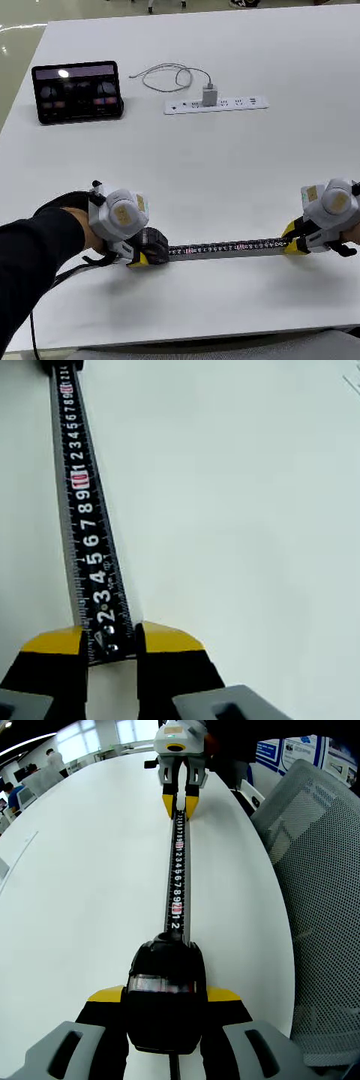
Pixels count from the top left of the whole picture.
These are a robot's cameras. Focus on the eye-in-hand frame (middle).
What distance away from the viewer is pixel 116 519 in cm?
15.6

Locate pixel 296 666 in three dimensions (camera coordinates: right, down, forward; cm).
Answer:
(7.8, 8.0, 14.5)

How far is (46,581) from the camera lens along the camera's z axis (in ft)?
0.435

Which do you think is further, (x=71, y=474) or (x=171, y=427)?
(x=171, y=427)

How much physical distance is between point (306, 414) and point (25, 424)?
0.280m

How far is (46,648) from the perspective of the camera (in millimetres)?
82

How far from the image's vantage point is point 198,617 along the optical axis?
145mm

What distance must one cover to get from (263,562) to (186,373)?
196mm

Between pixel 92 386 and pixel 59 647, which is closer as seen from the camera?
pixel 59 647

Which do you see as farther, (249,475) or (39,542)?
(249,475)

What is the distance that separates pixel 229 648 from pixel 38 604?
108 millimetres

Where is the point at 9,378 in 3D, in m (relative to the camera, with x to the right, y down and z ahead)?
(-0.164, -0.163, 0.191)

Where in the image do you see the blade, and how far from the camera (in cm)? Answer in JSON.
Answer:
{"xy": [79, 488], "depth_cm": 13.9}

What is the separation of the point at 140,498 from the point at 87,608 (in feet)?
0.257

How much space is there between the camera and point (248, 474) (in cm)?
19.2

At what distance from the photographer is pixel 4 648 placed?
113 mm

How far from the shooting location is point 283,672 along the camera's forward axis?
0.466 ft

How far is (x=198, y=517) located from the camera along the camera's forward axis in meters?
0.168
